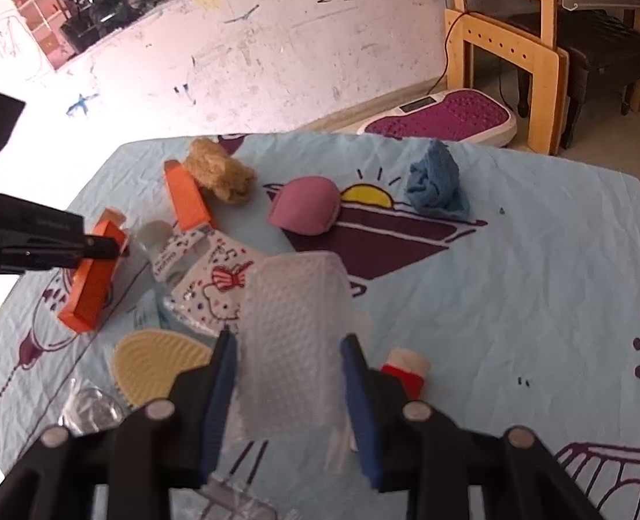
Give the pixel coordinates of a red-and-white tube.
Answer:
(406, 372)

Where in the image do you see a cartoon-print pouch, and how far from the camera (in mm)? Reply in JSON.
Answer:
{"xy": [212, 283], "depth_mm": 202}

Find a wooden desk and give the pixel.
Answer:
(548, 15)

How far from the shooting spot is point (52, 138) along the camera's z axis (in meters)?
1.04

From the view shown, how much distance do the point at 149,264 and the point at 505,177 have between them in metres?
0.28

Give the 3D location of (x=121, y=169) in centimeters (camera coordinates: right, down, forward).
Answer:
(-23.1, -10.7, 36.3)

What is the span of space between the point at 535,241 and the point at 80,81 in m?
1.40

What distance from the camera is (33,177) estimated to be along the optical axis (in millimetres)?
1091

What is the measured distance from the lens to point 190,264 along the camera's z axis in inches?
8.37

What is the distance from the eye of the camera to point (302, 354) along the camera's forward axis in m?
0.11

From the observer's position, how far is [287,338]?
11.3 centimetres

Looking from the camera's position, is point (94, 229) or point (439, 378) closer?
point (439, 378)

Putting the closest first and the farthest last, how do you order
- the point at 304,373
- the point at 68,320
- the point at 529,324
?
1. the point at 304,373
2. the point at 529,324
3. the point at 68,320

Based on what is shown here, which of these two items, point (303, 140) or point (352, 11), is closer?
point (303, 140)

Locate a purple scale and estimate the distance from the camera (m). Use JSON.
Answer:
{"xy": [444, 118], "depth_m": 1.268}

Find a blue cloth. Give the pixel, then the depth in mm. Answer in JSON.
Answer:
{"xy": [435, 179], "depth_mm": 206}

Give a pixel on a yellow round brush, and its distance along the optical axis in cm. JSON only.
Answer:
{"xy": [160, 369], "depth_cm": 16.8}

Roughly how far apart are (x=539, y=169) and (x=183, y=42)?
126.1cm

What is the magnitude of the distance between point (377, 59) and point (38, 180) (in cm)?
154.6

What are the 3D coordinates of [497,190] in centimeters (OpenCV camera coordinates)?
(12.4, -4.8, 22.4)

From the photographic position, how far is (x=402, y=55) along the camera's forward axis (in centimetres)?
139.1

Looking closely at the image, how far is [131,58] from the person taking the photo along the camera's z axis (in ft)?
3.26

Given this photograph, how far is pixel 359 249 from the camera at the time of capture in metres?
0.22
